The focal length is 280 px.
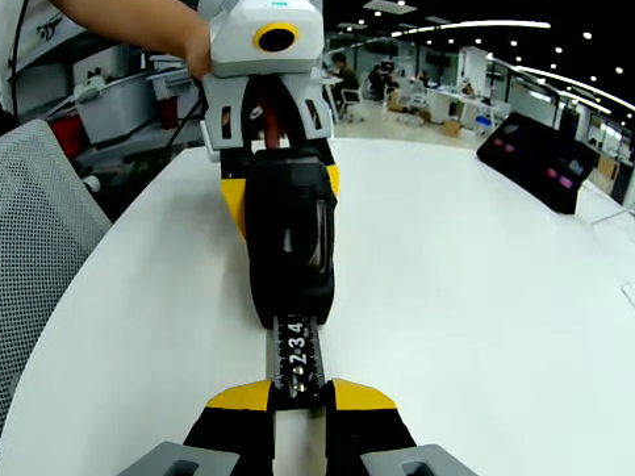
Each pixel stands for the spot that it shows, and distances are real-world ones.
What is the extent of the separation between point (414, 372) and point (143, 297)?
0.620ft

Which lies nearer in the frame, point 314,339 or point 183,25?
point 314,339

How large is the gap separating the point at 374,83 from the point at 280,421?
5.780 meters

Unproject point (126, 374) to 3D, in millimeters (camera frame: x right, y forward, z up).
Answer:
(-111, 121, -80)

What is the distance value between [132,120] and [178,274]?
126.9 cm

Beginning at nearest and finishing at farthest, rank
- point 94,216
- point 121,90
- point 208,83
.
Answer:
point 208,83
point 94,216
point 121,90

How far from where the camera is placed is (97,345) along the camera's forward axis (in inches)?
5.22

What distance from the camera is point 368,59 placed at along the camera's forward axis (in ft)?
16.021

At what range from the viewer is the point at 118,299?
17.0 centimetres

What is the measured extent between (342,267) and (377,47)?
6.171 meters

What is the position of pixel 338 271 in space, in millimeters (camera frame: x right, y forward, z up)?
(16, 208, -25)

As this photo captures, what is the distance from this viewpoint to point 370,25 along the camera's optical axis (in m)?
4.496

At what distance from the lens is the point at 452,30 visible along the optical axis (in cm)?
403.0

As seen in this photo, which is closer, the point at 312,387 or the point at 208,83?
the point at 312,387

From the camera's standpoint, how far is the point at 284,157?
0.141 meters

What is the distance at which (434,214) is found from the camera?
0.283 meters

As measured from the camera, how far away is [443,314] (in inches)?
6.71

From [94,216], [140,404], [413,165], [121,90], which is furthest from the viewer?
[121,90]

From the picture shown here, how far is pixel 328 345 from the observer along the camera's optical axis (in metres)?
0.154

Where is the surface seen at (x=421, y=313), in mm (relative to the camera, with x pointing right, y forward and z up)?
(70, 172, -50)

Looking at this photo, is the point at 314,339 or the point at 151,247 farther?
the point at 151,247

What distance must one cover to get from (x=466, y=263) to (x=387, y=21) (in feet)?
20.612

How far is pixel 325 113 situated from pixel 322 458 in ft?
0.739
